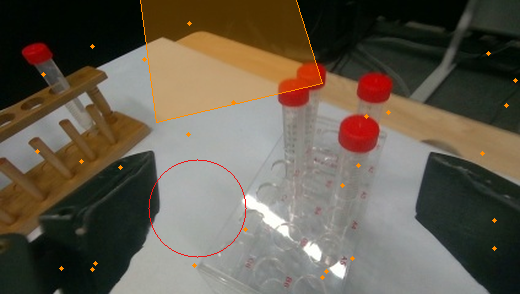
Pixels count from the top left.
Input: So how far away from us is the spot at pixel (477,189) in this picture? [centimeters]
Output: about 6.6 centimeters
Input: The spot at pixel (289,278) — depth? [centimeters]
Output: about 14.8 centimeters
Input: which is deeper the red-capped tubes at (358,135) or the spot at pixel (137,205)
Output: the red-capped tubes at (358,135)
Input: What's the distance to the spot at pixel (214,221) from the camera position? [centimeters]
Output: about 25.5 centimeters
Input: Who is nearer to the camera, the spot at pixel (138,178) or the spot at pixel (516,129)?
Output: the spot at pixel (138,178)
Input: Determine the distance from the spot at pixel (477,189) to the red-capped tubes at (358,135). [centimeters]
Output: about 7.6 centimeters
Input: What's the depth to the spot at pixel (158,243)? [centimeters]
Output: about 24.4 centimeters
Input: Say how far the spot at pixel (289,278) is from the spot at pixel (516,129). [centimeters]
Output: about 144.7 centimeters
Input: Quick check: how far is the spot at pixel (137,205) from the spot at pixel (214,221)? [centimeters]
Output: about 19.0 centimeters
